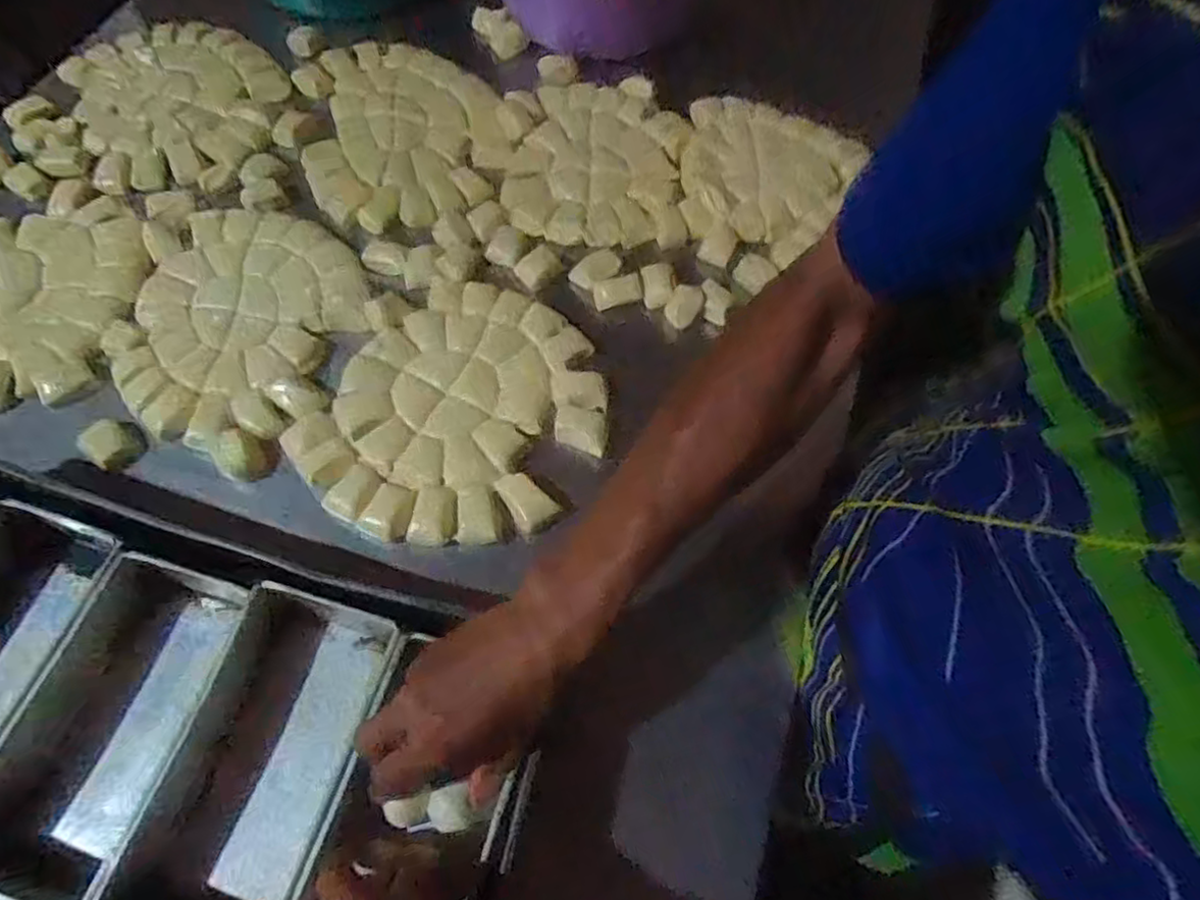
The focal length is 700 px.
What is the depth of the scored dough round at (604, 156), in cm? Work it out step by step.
Opposite edges: (499, 190), (681, 191)
Physical span ~ 18.3 cm
Apparent span = sqrt((681 - 499)**2 + (191 - 190)**2) = 182 px
Depth = focal length * physical span / apparent span = 700 * 18.3 / 182 = 70.4 cm
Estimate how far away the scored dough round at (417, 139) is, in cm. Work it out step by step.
Opposite edges: (303, 153), (512, 153)
Physical span ~ 21.3 cm
Apparent span = 512 - 303 = 209 px
Depth = focal length * physical span / apparent span = 700 * 21.3 / 209 = 71.3 cm
